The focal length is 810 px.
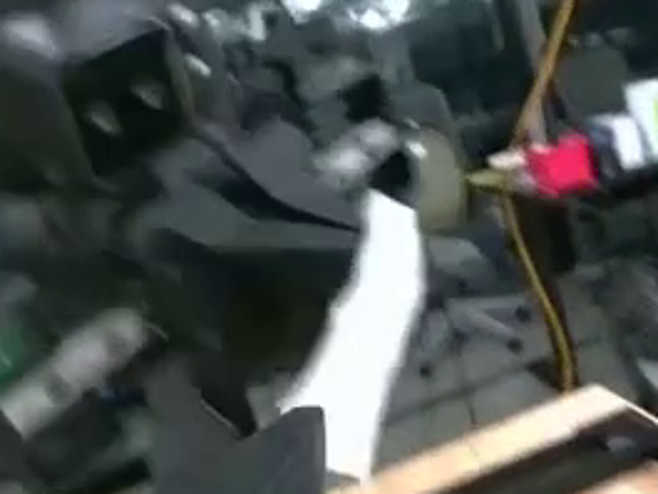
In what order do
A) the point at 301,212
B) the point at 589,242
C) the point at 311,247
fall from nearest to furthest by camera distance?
the point at 311,247 → the point at 301,212 → the point at 589,242

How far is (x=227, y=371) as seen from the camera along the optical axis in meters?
0.244

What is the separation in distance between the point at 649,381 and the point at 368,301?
6.212 ft

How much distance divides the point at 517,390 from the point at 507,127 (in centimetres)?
130.8

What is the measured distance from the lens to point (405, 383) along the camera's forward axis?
3383 mm

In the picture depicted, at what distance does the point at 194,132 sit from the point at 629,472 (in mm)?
541

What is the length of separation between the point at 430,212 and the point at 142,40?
3.115m

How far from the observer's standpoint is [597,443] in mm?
704

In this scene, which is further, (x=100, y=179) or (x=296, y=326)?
(x=100, y=179)

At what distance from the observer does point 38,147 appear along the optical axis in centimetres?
28.5

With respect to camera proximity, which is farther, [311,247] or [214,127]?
[214,127]

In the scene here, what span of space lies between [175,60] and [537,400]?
273.0 centimetres

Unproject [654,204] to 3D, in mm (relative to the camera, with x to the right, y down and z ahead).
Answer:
(1553, -205, 3682)

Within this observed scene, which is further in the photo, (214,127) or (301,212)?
(214,127)

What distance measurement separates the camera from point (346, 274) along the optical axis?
0.718 feet

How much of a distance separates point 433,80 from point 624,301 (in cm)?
167.1

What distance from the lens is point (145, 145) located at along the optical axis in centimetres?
27.2

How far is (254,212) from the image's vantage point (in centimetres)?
25.4

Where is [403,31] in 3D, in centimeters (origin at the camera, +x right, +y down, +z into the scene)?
(33.9, -94.6, 357.7)

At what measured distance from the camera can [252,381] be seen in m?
0.245

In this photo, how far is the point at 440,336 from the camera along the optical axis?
3577 mm

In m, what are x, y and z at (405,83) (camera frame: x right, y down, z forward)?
(0.354, -0.727, 3.612)

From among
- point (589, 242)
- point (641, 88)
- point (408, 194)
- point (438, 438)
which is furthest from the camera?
point (589, 242)
